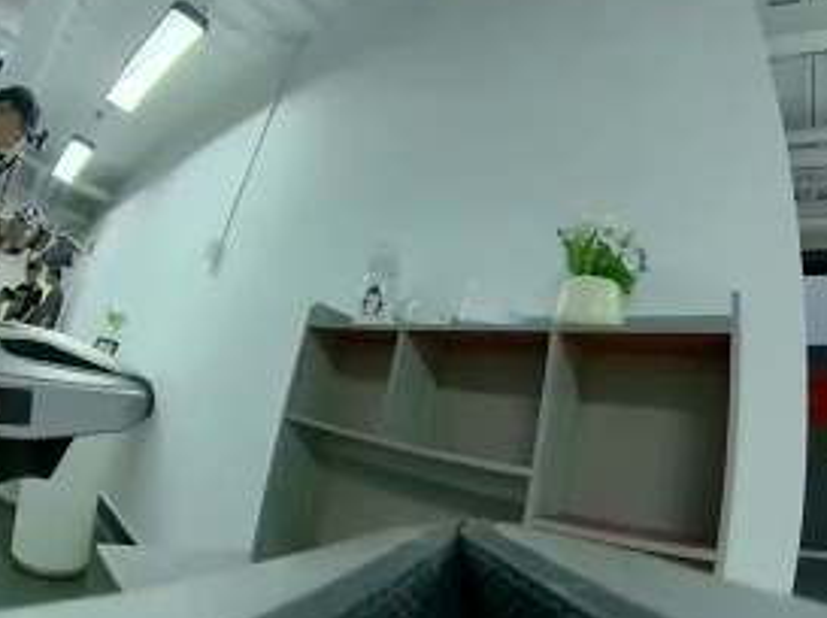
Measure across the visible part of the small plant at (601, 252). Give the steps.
Actual size ≈ 14.4 cm
Edge pixels: (559, 236), (643, 269)
Size in the image = √((643 − 559)² + (269 − 236)²) = 90 px
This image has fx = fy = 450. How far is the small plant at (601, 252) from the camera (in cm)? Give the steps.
Depth = focal length × actual size / size in the image = 450 × 14.4 / 90 = 72.0 cm
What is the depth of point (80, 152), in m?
2.68
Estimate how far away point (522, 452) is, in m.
0.74
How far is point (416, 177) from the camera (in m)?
1.16
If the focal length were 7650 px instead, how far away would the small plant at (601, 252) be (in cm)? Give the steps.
Depth = focal length × actual size / size in the image = 7650 × 14.4 / 90 = 1224.0 cm
